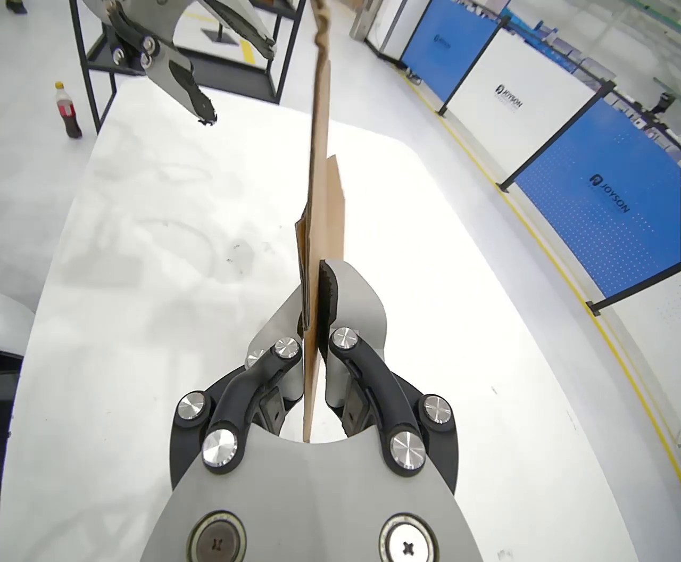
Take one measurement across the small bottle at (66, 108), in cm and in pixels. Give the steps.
True size ≈ 24.0 cm
Endpoints: (57, 81), (76, 138)
Apparent size = √((76 − 57)² + (138 − 81)²) = 60 px
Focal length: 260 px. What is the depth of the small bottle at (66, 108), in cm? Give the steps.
Depth = focal length × true size ÷ apparent size = 260 × 24.0 ÷ 60 = 104.0 cm
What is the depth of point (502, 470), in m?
0.255
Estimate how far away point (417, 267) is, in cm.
37.3
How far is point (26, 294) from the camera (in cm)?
75.7
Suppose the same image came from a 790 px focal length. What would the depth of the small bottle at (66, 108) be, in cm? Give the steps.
Depth = focal length × true size ÷ apparent size = 790 × 24.0 ÷ 60 = 316.0 cm
